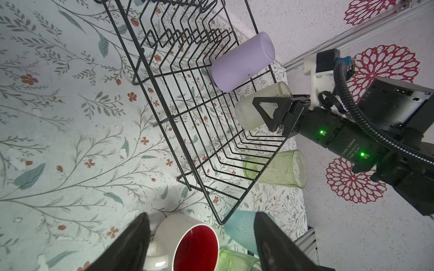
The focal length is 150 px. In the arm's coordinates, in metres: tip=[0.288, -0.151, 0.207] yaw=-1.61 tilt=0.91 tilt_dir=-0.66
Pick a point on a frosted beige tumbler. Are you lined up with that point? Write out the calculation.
Frosted beige tumbler: pixel (246, 114)
Going straight down, the gripper lands at: (128, 192)
Offset right in the picture ~ 0.233 m
Offset up in the picture ~ 0.157 m
Picture right, in the arm's axes = (cos(yaw), sin(yaw)) = (cos(-1.61), sin(-1.61)) = (-0.039, -0.999)
Picture up, in the arm's axes = (-sin(yaw), cos(yaw)) = (0.999, -0.039)
Move = offset right * picture right + offset up * picture up = 0.233 * (-0.039, -0.999) + 0.157 * (0.999, -0.039) = (0.148, -0.239) m
New position = tip + move = (0.288, -0.151) + (0.148, -0.239) = (0.436, -0.390) m
Length of the move = sqrt(0.148**2 + (-0.239)**2) = 0.281 m
Lined up (within 0.02 m)? 0.281 >= 0.02, so no
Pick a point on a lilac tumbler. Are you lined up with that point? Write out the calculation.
Lilac tumbler: pixel (242, 62)
Going straight down, the gripper lands at: (128, 192)
Offset right in the picture ~ 0.178 m
Offset up in the picture ~ 0.246 m
Picture right, in the arm's axes = (cos(yaw), sin(yaw)) = (cos(-1.61), sin(-1.61)) = (-0.039, -0.999)
Picture up, in the arm's axes = (-sin(yaw), cos(yaw)) = (0.999, -0.039)
Move = offset right * picture right + offset up * picture up = 0.178 * (-0.039, -0.999) + 0.246 * (0.999, -0.039) = (0.239, -0.187) m
New position = tip + move = (0.288, -0.151) + (0.239, -0.187) = (0.527, -0.338) m
Length of the move = sqrt(0.239**2 + (-0.187)**2) = 0.303 m
Lined up (within 0.02 m)? 0.303 >= 0.02, so no
